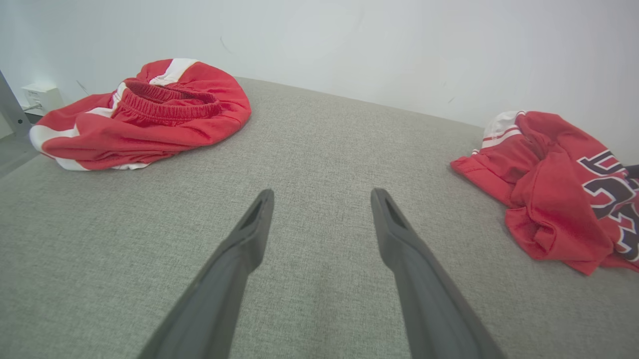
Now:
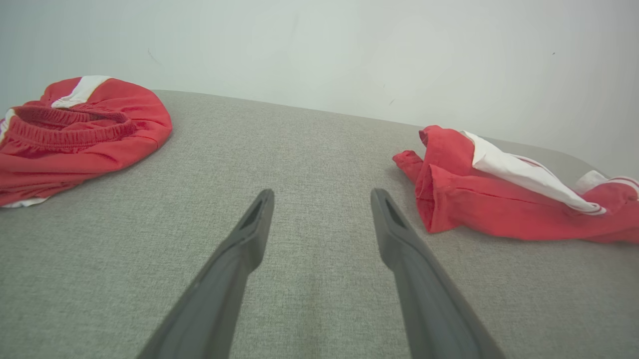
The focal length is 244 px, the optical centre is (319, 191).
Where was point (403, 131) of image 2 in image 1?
[466, 130]
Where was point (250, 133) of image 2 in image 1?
[319, 122]
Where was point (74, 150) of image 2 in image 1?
[172, 124]
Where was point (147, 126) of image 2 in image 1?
[231, 108]
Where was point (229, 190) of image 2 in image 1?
[305, 172]
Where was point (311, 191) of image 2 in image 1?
[381, 182]
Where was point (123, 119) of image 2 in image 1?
[211, 100]
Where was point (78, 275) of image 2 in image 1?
[180, 233]
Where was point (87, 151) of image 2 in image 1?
[183, 126]
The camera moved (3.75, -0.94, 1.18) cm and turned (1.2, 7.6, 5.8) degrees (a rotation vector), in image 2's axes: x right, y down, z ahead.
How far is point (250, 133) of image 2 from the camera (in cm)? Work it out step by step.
Same point in image 1: (319, 122)
Lens distortion: small
Corrected for the turn = (319, 122) rotated by (-1.2, -7.6, -5.8) degrees = (280, 129)
Parallax in x = 280 - 250 = 30 px
Pixels from centre = 280 - 319 = -39 px
Depth = (focal length * move right - pixels from centre * move ahead) / parallax = (244 * 3.75 - (-39) * 1.18) / 30 = (915 - (-46.02)) / 30 = 961.02 / 30 = 32.0 cm
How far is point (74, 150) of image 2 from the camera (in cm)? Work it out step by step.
Same point in image 1: (172, 124)
Lens distortion: too large to triangulate
Estimated depth ~ 21.0 cm
